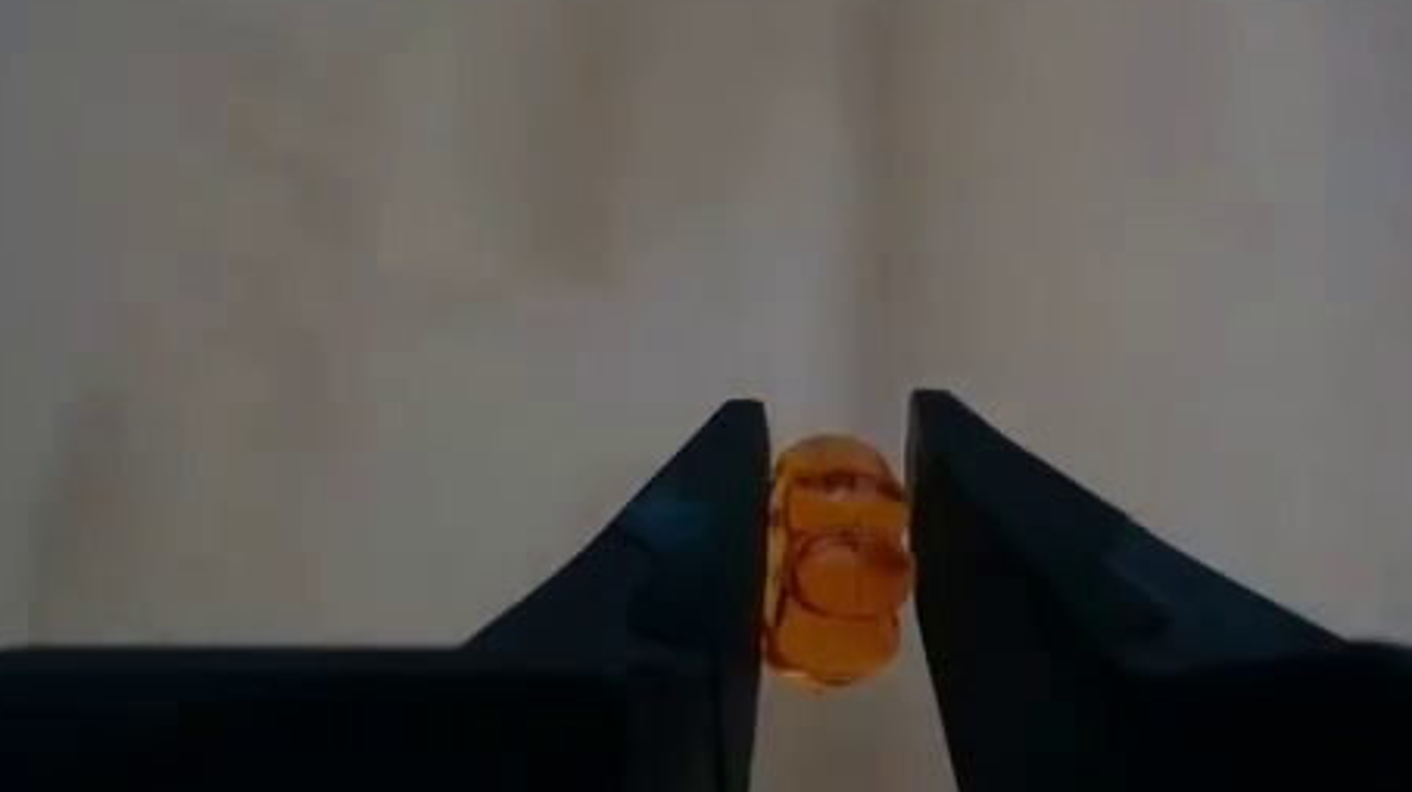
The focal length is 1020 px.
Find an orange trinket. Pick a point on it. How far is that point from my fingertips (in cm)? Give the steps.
Where the fingertips would meet: pixel (831, 444), depth ≈ 10.9 cm
Orange trinket: pixel (836, 559), depth ≈ 9.4 cm
Forward = object depth - fingertip depth = 9.4 - 10.9 = -1.5 cm
Right of the fingertips ≈ -0.1 cm
Down from the fingertips ≈ 0.8 cm
Distance = √(forward² + right² + down²) = √((-1.5)² + (-0.1)² + 0.8²) = 1.7 cm
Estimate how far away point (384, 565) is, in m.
0.167
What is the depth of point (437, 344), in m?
0.181
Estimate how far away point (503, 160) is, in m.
0.195
